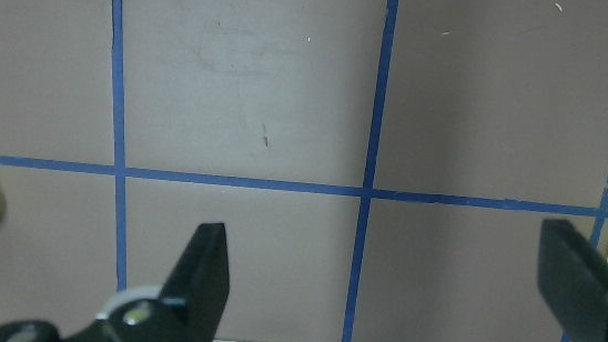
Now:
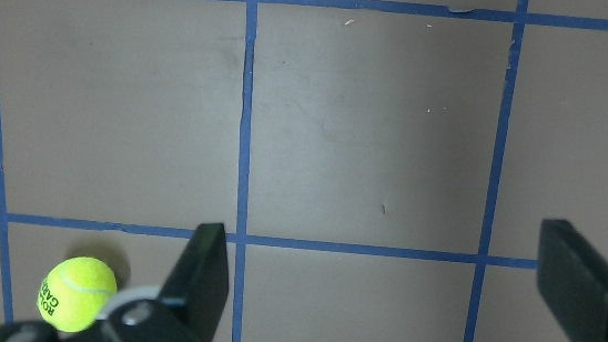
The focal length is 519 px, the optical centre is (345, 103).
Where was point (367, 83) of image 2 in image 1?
[244, 9]
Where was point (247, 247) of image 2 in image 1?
[127, 179]
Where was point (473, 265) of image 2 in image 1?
[358, 199]
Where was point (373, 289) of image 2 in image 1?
[258, 222]
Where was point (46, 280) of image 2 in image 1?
out of view
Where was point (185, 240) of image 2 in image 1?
[61, 172]
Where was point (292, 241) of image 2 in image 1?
[173, 174]
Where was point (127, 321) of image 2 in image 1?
on the gripper
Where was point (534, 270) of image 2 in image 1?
[419, 203]
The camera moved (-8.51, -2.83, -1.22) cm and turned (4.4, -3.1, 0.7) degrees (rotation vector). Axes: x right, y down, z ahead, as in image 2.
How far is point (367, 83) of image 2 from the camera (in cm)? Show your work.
Same point in image 1: (244, 9)
Lens distortion: small
Corrected for the turn = (244, 9) rotated by (-4.4, 3.1, -0.7) degrees = (273, 51)
Parallax in x = 273 - 367 = -94 px
Pixels from centre = 273 - 345 = -72 px
Depth = (focal length × move right - pixels from centre × move ahead) / parallax = (519 × (-8.51) - (-72) × (-1.22)) / (-94) = (-4416.69 - 87.84) / (-94) = -4504.53 / (-94) = 47.9 cm
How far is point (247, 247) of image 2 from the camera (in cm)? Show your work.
Same point in image 1: (127, 179)
Lens distortion: small
Corrected for the turn = (127, 179) rotated by (-4.4, 3.1, -0.7) degrees = (158, 221)
Parallax in x = 158 - 247 = -89 px
Pixels from centre = 158 - 345 = -187 px
Depth = (focal length × move right - pixels from centre × move ahead) / parallax = (519 × (-8.51) - (-187) × (-1.22)) / (-89) = (-4416.69 - 228.14) / (-89) = -4644.83 / (-89) = 52.2 cm
